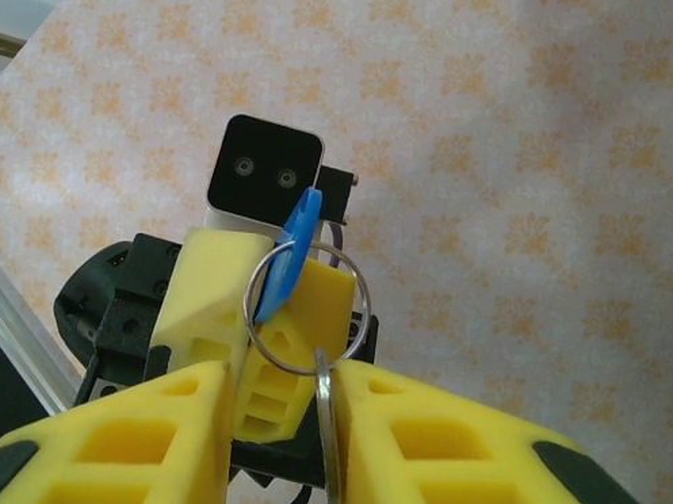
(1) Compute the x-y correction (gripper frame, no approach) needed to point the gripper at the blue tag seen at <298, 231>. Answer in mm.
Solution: Right by 3 mm, then up by 22 mm.
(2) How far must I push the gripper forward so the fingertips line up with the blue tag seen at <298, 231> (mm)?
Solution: 16 mm.
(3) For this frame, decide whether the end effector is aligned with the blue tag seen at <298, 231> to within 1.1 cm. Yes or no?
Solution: No.
